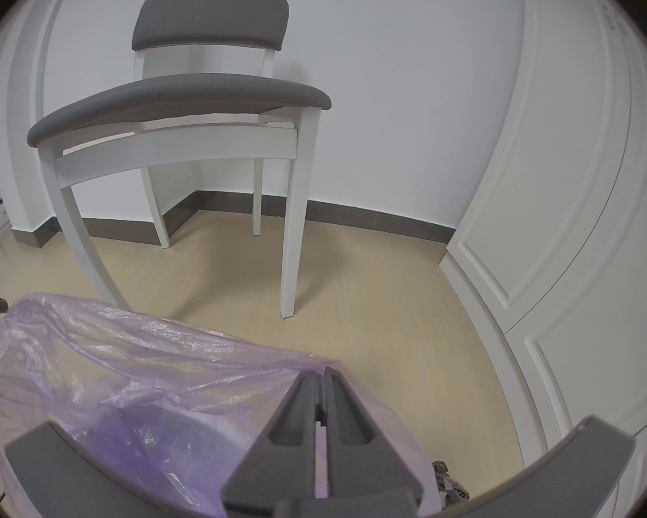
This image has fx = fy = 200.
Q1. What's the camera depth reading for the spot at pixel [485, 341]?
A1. 46 cm.

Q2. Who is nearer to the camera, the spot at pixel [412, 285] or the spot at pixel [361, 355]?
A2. The spot at pixel [361, 355].

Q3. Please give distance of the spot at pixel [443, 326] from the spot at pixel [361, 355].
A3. 29 cm.

